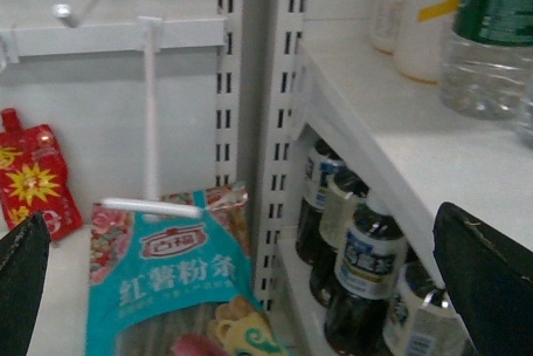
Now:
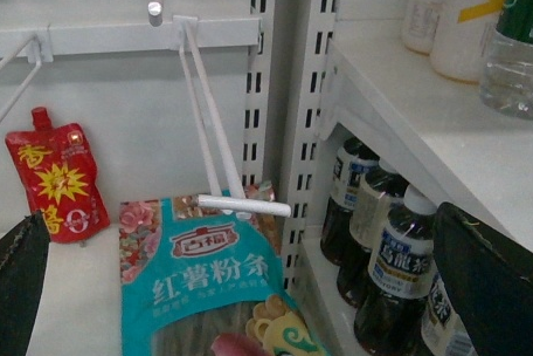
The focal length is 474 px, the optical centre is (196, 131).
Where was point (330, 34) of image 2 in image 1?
[299, 34]
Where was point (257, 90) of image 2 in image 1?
[228, 91]
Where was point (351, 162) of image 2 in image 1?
[321, 162]
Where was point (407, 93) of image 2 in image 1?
[367, 93]
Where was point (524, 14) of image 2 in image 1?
[476, 14]
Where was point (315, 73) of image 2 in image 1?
[285, 73]
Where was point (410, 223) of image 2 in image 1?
[373, 223]
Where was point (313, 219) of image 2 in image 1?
[288, 219]
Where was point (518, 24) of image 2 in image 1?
[471, 23]
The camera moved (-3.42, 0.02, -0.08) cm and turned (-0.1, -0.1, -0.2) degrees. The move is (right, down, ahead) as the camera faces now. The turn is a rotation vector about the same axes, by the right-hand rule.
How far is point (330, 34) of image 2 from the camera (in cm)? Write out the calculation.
Same point in image 1: (299, 34)
Lens distortion: small
Without the rotation = (299, 34) rotated by (0.1, 0.1, 0.2) degrees = (300, 33)
Disparity in x = 300 - 330 = -30 px
Pixels from centre = 300 - 196 = 104 px
Depth = (focal length * move right - pixels from centre * move ahead) / disparity = (474 * (-3.42) - 104 * (-0.08)) / (-30) = (-1621.08 - (-8.32)) / (-30) = -1612.76 / (-30) = 53.8 cm
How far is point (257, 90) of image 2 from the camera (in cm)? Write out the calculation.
Same point in image 1: (228, 91)
Lens distortion: small
Without the rotation = (228, 91) rotated by (0.1, 0.1, 0.2) degrees = (229, 90)
Disparity in x = 229 - 257 = -28 px
Pixels from centre = 229 - 196 = 33 px
Depth = (focal length * move right - pixels from centre * move ahead) / disparity = (474 * (-3.42) - 33 * (-0.08)) / (-28) = (-1621.08 - (-2.64)) / (-28) = -1618.44 / (-28) = 57.8 cm
